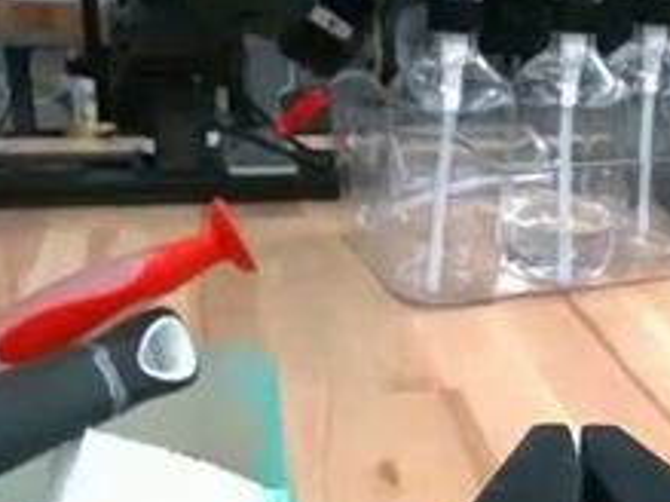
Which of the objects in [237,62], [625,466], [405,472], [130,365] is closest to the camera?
[625,466]

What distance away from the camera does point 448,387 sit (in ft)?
1.602

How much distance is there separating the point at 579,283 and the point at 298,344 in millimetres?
182

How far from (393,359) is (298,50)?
205 millimetres

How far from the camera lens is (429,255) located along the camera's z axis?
57.4cm

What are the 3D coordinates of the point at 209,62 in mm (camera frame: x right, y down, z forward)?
(-83, -130, 723)

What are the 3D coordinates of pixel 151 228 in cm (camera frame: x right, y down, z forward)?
(-12.1, -1.4, 70.4)

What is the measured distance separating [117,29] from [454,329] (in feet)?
1.050

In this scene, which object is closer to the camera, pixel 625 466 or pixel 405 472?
pixel 625 466

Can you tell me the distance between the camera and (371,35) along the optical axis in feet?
2.041

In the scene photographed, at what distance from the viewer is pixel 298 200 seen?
0.759m

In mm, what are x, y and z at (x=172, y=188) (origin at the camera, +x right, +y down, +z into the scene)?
(-112, -44, 745)

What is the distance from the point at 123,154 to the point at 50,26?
991mm

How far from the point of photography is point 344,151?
0.650 meters

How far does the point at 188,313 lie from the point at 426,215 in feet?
0.471

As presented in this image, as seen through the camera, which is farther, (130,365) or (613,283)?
(613,283)

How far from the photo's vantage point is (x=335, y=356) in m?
0.519

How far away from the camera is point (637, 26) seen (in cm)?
60.7

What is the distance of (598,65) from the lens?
570mm

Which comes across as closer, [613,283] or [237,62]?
[613,283]

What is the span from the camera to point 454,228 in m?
0.569

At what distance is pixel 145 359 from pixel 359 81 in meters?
0.376

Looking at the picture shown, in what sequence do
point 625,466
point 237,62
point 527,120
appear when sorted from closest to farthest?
point 625,466, point 527,120, point 237,62
